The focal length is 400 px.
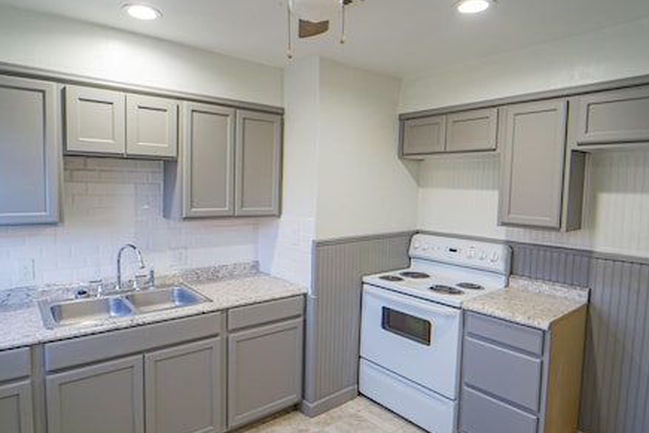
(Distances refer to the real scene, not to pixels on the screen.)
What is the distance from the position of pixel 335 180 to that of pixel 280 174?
17.0 inches

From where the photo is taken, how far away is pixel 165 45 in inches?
97.7

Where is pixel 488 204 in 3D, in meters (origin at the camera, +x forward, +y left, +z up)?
(3.16, -1.25, 0.10)

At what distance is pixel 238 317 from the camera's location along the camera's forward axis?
8.32 feet

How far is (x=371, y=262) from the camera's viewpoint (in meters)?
3.24

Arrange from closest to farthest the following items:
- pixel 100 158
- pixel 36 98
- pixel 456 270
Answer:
pixel 36 98 → pixel 100 158 → pixel 456 270

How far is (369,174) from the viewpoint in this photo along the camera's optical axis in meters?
3.17

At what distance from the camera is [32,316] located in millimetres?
2066

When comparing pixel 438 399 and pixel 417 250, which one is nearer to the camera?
pixel 438 399

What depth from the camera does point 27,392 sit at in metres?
1.80

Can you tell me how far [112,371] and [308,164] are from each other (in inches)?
69.1

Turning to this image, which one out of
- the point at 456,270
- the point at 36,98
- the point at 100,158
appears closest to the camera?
the point at 36,98

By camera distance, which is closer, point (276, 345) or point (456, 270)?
point (276, 345)

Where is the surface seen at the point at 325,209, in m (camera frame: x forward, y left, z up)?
(2.88, 0.00, 0.06)

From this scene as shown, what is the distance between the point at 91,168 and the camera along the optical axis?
8.05ft

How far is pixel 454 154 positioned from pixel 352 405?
2.05 meters

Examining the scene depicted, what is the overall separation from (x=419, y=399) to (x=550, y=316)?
1.04 m

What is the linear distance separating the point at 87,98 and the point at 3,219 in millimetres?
784

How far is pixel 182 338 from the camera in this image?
229cm

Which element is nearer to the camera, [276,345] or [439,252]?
[276,345]

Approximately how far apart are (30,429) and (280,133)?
2293 mm

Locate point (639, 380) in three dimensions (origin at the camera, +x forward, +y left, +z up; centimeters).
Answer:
(256, -186, -97)

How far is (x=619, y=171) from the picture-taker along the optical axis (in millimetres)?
2595
